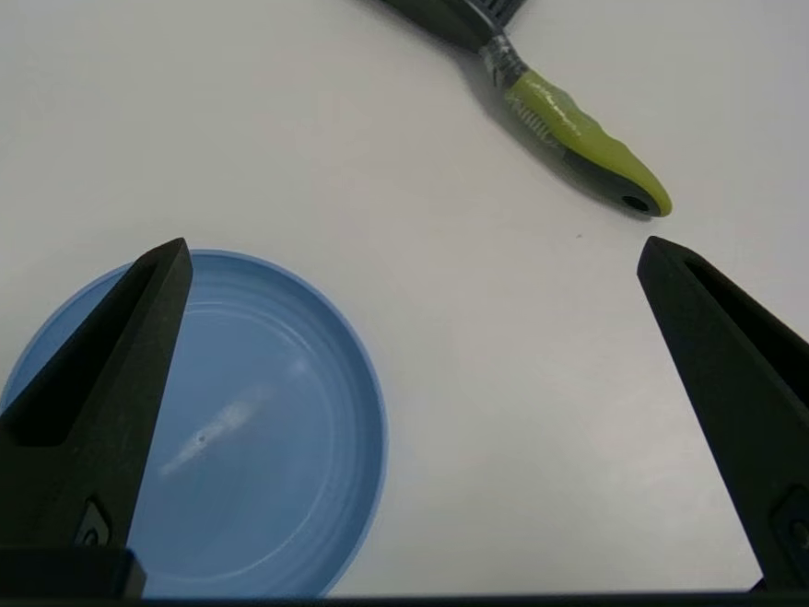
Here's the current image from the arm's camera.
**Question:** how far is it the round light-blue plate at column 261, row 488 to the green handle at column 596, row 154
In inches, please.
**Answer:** 10 in

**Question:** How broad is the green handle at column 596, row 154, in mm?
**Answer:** 26 mm

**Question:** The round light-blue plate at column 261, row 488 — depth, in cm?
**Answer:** 31 cm

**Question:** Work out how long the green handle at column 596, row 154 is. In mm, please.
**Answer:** 114 mm

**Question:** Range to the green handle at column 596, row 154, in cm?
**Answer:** 34 cm

